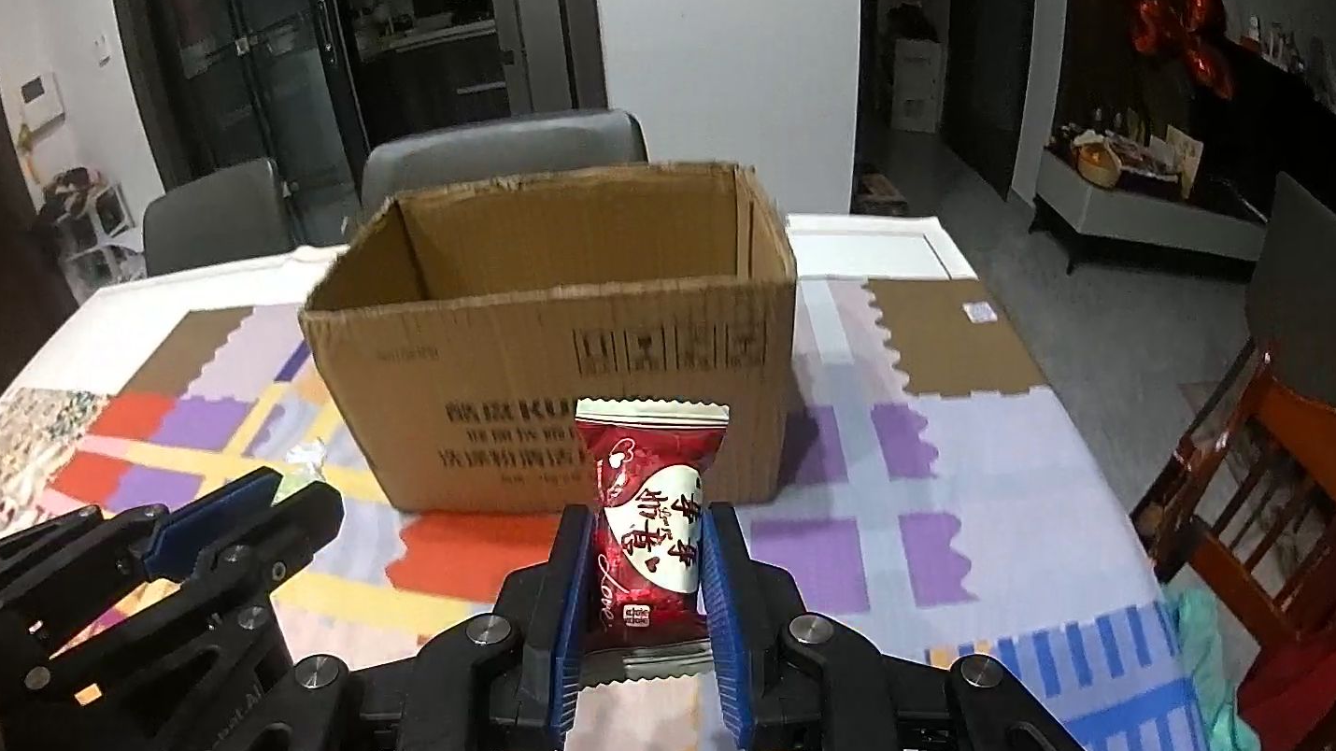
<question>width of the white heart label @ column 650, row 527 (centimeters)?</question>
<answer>1.8 centimeters</answer>
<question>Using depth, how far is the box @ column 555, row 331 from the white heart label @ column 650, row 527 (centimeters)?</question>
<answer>14.4 centimeters</answer>
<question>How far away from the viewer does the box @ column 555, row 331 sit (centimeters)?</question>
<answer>24.2 centimeters</answer>
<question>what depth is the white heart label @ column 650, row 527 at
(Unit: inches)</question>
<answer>4.4 inches</answer>
